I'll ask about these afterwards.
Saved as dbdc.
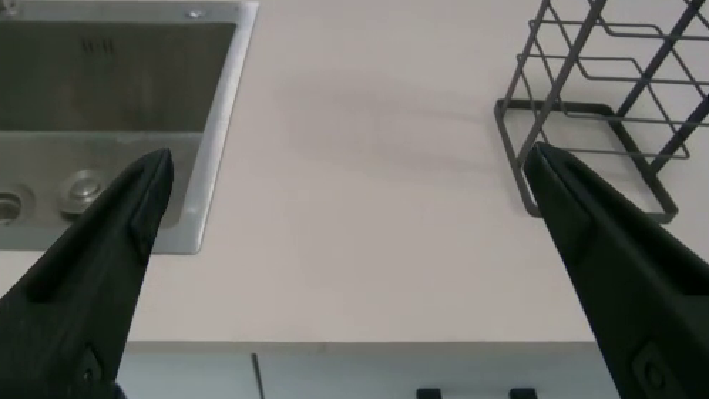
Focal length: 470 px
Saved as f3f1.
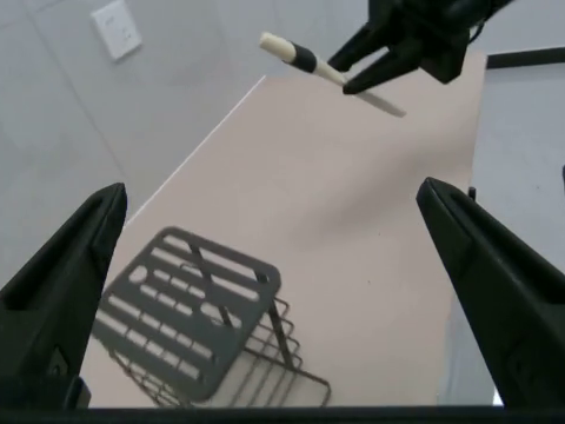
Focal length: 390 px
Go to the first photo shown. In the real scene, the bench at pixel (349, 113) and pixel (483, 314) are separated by 9 inches, point to point.
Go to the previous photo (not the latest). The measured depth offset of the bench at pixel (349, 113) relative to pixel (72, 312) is 16 inches.
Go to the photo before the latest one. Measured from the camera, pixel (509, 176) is 17 inches away.
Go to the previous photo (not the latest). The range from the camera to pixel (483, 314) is 13 inches.
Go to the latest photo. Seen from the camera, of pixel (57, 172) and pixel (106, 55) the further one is pixel (106, 55).
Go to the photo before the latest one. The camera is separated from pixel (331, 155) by 17 inches.
